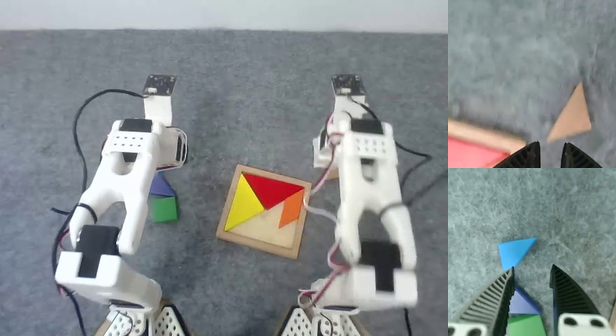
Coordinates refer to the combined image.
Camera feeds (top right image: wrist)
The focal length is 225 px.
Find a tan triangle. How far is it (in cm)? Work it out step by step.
Location: (572, 117)
Edges: (562, 110), (590, 127)
Span in the image = sqrt((590 - 562)^2 + (127 - 110)^2) = 33 px
True span ≈ 2.5 cm
Distance = focal length * true span / span in the image = 225 * 2.5 / 33 = 17.0 cm
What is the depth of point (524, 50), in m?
0.165
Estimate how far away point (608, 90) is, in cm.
16.9
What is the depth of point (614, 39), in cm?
16.2
